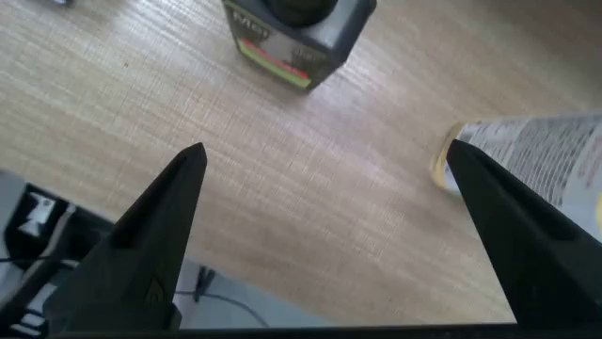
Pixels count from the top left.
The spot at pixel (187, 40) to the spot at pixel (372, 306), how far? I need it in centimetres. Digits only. 23.3
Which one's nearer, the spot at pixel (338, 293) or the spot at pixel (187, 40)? spot at pixel (187, 40)
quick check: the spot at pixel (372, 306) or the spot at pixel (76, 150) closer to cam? spot at pixel (76, 150)
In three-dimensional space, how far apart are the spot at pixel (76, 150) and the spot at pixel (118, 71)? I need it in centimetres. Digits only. 5.5
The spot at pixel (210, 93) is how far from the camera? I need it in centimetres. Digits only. 19.7
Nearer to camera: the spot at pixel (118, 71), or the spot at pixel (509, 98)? spot at pixel (118, 71)
